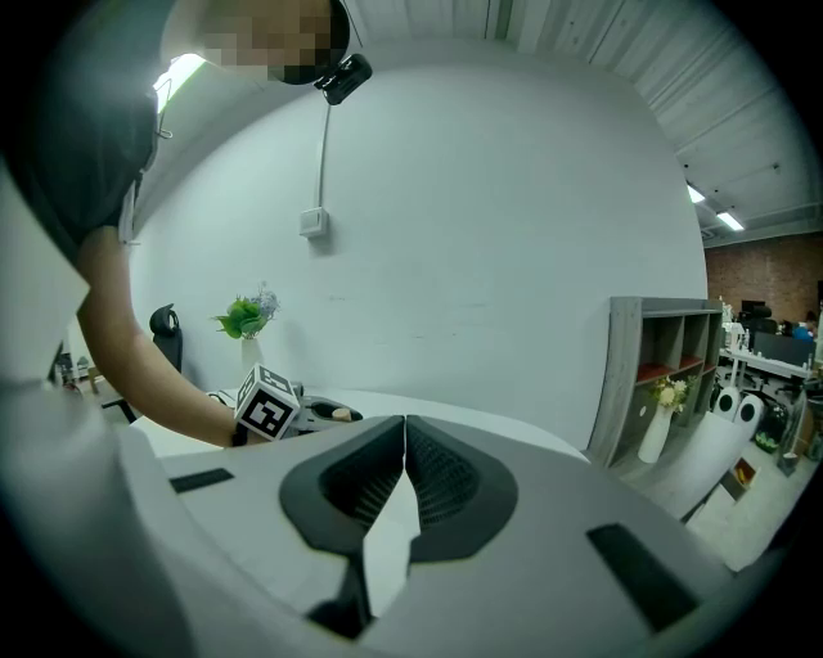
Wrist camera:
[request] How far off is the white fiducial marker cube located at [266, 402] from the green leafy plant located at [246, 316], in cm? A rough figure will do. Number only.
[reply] 39
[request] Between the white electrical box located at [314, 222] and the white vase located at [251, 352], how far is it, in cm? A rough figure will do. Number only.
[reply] 46
